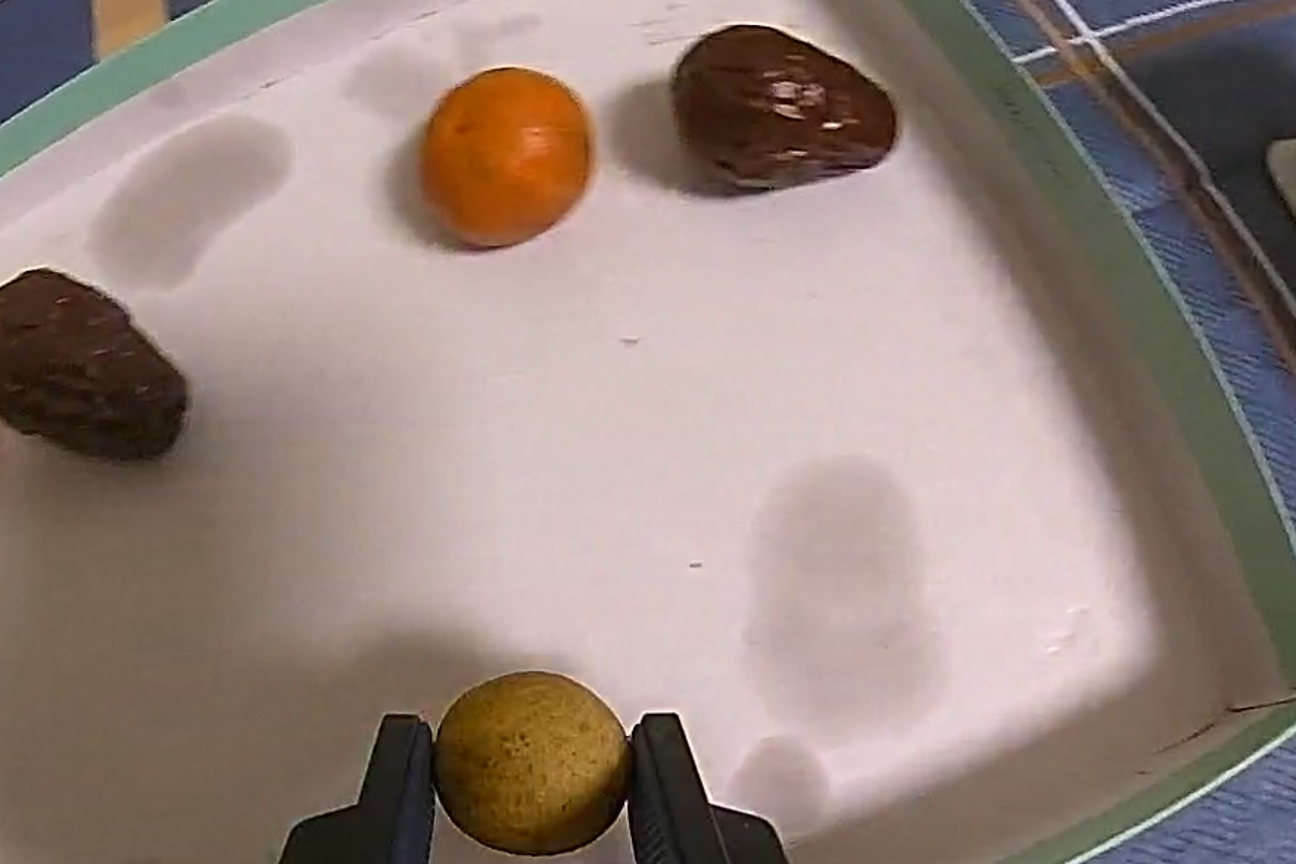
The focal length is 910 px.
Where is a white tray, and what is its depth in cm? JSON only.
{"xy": [888, 477], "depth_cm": 15.1}
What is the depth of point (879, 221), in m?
0.164
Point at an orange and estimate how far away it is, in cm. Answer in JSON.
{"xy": [504, 159], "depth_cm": 15.7}
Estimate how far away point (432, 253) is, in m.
0.186
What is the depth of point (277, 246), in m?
0.197
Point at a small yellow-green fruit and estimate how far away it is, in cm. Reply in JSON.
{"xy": [527, 749], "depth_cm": 10.8}
